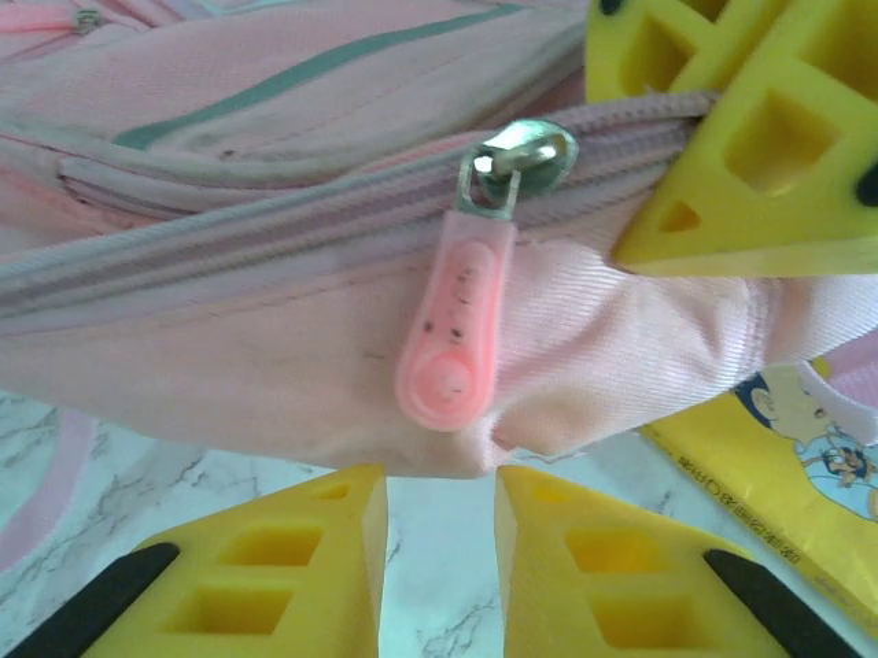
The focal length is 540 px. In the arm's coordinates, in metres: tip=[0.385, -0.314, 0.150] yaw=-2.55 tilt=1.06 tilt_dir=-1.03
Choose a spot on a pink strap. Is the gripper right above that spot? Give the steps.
Pink strap: at (32, 524)
Where the gripper would land: (442, 493)
Gap right in the image ≈ -0.151 m
Gap up in the image ≈ 0.016 m (as if seen from straight overhead; perspective puts the point's pixel below the landing spot)
Image right, in the arm's axes = (cos(yaw), sin(yaw)) = (cos(-2.55), sin(-2.55)) = (-0.830, -0.558)
Image up, in the arm's axes = (-sin(yaw), cos(yaw)) = (0.558, -0.830)
Move = gap right · image right + gap up · image up = -0.151 · (-0.830, -0.558) + 0.016 · (0.558, -0.830) = (0.134, 0.071) m
Target = tip + move = (0.385, -0.314) + (0.134, 0.071) = (0.519, -0.243) m
Distance to move = √(0.134² + 0.071²) = 0.152 m
Lined up (within 0.02 m)? 0.152 ≥ 0.02, so no
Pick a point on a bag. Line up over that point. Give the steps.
Bag: at (229, 185)
Where the gripper would land: (442, 493)
Gap right in the image ≈ -0.044 m
Gap up in the image ≈ 0.053 m
Image right, in the arm's axes = (cos(yaw), sin(yaw)) = (cos(-2.55), sin(-2.55)) = (-0.830, -0.558)
Image up, in the arm's axes = (-sin(yaw), cos(yaw)) = (0.558, -0.830)
Move = gap right · image right + gap up · image up = -0.044 · (-0.830, -0.558) + 0.053 · (0.558, -0.830) = (0.066, -0.019) m
Target = tip + move = (0.385, -0.314) + (0.066, -0.019) = (0.451, -0.333) m
Distance to move = √(0.066² + (-0.019)²) = 0.069 m
Lined up to begin with (within 0.02 m)? 0.069 ≥ 0.02, so no
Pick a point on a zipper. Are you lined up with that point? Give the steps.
Zipper: at (635, 136)
Where the gripper would land: (442, 493)
Gap right in the image ≈ 0.021 m
Gap up in the image ≈ 0.035 m
Image right, in the arm's axes = (cos(yaw), sin(yaw)) = (cos(-2.55), sin(-2.55)) = (-0.830, -0.558)
Image up, in the arm's axes = (-sin(yaw), cos(yaw)) = (0.558, -0.830)
Move = gap right · image right + gap up · image up = 0.021 · (-0.830, -0.558) + 0.035 · (0.558, -0.830) = (0.002, -0.041) m
Target = tip + move = (0.385, -0.314) + (0.002, -0.041) = (0.387, -0.355) m
Distance to move = √(0.002² + (-0.041)²) = 0.041 m
Lined up (within 0.02 m)? 0.041 ≥ 0.02, so no
